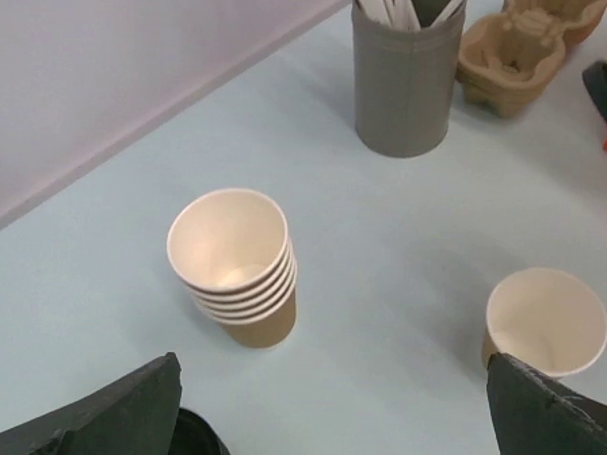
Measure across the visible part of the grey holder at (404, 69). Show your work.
Actual size ≈ 9.6 cm
Opposite edges: (355, 67), (455, 67)
Size in the image = 455 − 355 = 100 px
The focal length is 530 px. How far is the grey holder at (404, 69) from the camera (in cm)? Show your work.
Distance = focal length × actual size / size in the image = 530 × 9.6 / 100 = 50.9 cm
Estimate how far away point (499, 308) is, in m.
0.43
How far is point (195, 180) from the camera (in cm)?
58.2
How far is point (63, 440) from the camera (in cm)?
8.7
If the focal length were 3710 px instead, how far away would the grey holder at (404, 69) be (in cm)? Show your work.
Distance = focal length × actual size / size in the image = 3710 × 9.6 / 100 = 356.2 cm
